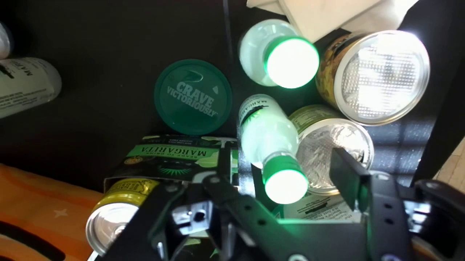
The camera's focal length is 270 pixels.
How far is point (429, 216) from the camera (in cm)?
11.3
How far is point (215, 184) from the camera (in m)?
0.119
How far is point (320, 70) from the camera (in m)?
0.279
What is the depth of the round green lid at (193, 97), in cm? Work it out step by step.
Physical size ~ 8.7 cm
Edge pixels: (154, 97), (231, 97)
Apparent size = 231 - 154 = 77 px
Distance = focal length * physical size / apparent size = 270 * 8.7 / 77 = 30.5 cm
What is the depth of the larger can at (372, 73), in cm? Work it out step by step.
Physical size ~ 8.5 cm
Edge pixels: (369, 33), (376, 124)
Apparent size = sqrt((376 - 369)**2 + (124 - 33)**2) = 91 px
Distance = focal length * physical size / apparent size = 270 * 8.5 / 91 = 25.2 cm
